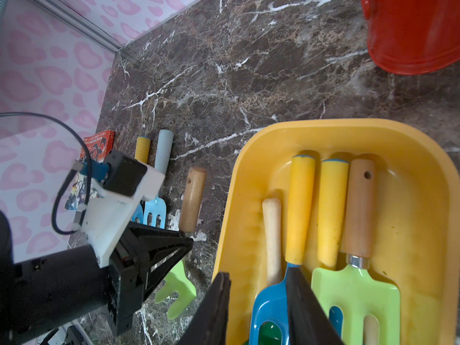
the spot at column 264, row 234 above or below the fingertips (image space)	above
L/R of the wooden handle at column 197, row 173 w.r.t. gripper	left
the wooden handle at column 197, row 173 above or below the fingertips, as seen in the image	above
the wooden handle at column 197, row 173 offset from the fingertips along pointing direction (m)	0.155
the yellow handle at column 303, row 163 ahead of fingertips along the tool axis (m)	0.121
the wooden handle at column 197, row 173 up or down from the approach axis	down
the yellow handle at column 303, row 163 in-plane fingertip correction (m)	right 0.047, up 0.007
